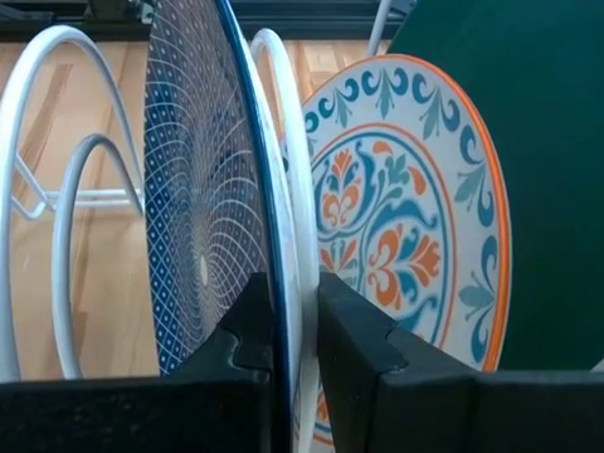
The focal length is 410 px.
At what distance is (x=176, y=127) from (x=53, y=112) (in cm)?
30.1

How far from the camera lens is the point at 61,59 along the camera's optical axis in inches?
17.35

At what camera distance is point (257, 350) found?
6.7 cm

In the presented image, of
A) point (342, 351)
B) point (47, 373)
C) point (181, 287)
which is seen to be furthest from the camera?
point (47, 373)

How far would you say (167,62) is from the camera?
0.162m

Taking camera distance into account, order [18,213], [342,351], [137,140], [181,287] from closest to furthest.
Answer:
[342,351], [181,287], [18,213], [137,140]

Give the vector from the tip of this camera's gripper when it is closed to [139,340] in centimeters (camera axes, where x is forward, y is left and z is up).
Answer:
(15.2, 10.9, -5.7)

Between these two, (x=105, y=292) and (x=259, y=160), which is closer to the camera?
(x=259, y=160)

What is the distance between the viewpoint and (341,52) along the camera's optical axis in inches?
20.04

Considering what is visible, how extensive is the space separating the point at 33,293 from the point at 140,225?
0.088 metres

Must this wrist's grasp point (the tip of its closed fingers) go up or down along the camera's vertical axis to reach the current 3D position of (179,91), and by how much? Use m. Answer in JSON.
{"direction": "up", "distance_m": 0.071}

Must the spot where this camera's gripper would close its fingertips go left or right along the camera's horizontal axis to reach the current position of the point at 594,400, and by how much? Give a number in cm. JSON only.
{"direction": "right", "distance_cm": 2.4}

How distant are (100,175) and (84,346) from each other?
15.5cm

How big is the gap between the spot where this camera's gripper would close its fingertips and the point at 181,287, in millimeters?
95

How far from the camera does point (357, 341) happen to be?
0.235 feet

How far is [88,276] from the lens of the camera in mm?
286

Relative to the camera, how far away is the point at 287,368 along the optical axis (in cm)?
7.4

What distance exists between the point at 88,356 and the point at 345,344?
236mm

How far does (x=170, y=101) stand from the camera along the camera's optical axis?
16.8 centimetres

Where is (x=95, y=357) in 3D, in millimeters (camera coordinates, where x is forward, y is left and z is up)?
(252, 132, -84)

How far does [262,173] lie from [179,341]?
0.134 m

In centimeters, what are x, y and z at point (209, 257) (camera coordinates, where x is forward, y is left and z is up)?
(15.9, 3.6, -1.2)

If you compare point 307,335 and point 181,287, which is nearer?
point 307,335

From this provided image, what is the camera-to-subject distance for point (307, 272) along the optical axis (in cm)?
9.1

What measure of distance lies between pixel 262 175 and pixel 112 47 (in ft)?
1.589

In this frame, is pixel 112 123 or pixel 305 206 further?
pixel 112 123

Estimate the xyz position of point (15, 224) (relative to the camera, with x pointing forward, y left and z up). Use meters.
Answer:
(0.306, 0.226, 0.001)
